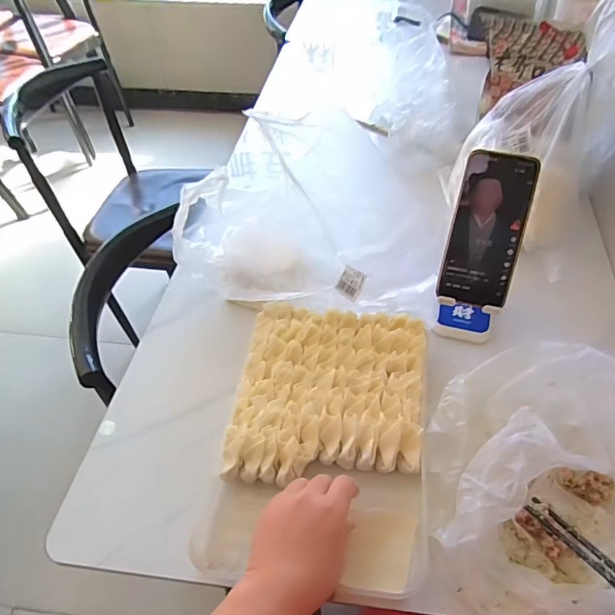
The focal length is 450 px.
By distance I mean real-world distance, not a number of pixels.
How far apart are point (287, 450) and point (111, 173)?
2109 millimetres

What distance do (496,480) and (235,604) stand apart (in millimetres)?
224

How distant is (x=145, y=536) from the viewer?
1.387 ft

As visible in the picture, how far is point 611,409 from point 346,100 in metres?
2.30

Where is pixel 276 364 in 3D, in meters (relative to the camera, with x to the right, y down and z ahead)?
(-0.030, 0.066, 0.469)

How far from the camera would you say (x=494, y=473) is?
0.34 meters

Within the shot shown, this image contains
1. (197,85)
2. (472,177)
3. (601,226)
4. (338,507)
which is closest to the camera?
(338,507)

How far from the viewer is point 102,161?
2.22 metres

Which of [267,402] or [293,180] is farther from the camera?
[293,180]

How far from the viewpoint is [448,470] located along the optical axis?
0.39 metres

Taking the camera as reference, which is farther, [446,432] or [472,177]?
[472,177]

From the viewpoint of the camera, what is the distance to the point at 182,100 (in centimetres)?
253.7

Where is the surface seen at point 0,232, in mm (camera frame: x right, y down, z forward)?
(-1144, -242, 1850)

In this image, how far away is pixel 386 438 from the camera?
409mm

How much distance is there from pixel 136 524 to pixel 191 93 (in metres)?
2.48

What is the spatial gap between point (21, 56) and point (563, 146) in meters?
2.16

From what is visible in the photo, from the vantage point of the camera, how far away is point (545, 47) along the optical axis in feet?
2.10

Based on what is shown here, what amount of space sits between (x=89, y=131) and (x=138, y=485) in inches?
85.46

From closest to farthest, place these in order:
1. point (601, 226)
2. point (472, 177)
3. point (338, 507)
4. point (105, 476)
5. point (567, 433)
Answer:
1. point (338, 507)
2. point (567, 433)
3. point (105, 476)
4. point (472, 177)
5. point (601, 226)

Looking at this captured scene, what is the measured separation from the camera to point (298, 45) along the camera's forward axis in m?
2.34

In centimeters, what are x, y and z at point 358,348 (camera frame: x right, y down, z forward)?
(5.8, 5.2, 49.2)

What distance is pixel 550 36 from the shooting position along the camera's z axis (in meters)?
0.63

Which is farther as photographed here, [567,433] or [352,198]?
[352,198]
